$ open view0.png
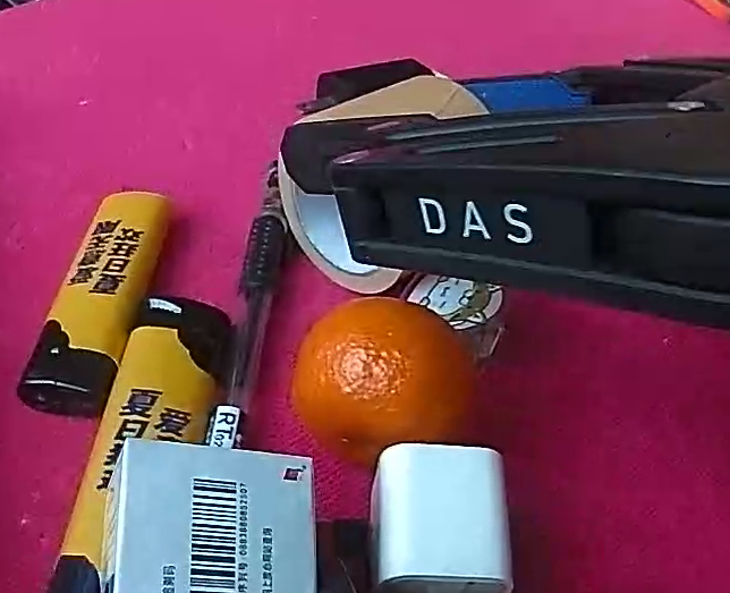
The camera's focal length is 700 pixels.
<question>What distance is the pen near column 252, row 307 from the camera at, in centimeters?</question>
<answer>Close to 18.4 cm.</answer>
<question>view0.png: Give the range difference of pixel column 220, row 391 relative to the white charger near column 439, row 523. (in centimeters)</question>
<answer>4.0 cm farther.</answer>
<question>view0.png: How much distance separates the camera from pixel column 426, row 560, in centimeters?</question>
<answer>It's roughly 11.7 cm from the lens.</answer>
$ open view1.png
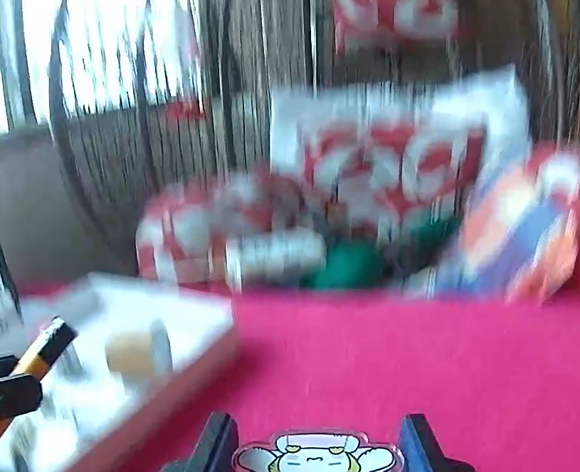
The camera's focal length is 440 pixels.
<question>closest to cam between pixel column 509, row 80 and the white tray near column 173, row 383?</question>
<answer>The closer one is the white tray near column 173, row 383.</answer>
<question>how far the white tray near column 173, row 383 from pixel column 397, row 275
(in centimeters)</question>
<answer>Around 36.8 cm, point to point.</answer>
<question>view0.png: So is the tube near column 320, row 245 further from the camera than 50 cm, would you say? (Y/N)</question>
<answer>N</answer>
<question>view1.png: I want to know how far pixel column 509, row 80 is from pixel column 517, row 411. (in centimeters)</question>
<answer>roughly 77.6 cm</answer>
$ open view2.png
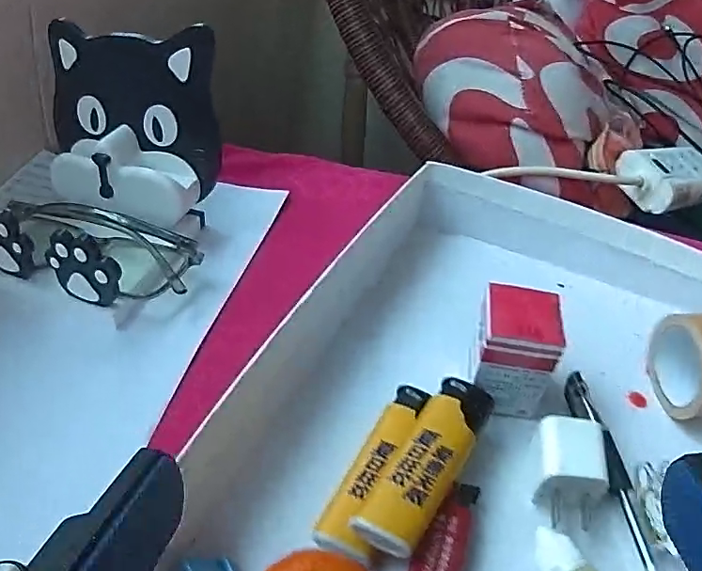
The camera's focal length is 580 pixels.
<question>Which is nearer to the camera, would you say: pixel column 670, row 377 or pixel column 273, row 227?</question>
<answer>Pixel column 670, row 377, it seems.</answer>
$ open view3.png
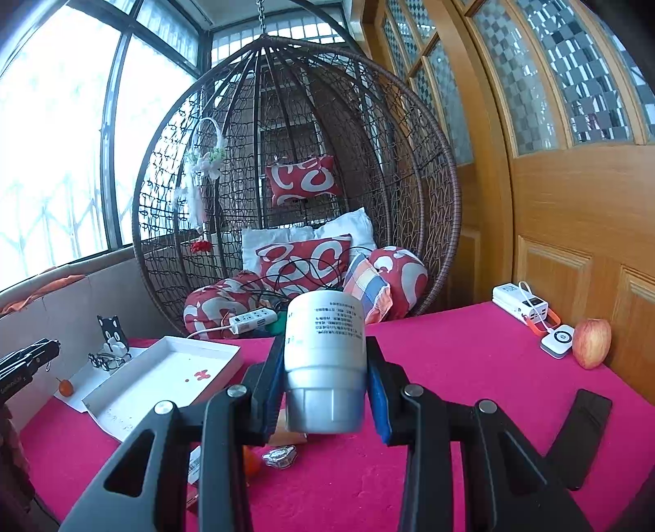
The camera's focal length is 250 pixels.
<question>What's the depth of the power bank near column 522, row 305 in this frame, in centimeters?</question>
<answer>The power bank near column 522, row 305 sits about 41.1 cm away.</answer>
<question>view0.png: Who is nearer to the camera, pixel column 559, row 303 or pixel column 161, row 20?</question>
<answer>Pixel column 559, row 303 is closest.</answer>
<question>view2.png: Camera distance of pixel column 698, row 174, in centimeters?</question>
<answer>It's roughly 41.7 cm from the lens.</answer>
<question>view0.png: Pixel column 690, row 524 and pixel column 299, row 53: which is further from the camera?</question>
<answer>My answer is pixel column 299, row 53.</answer>
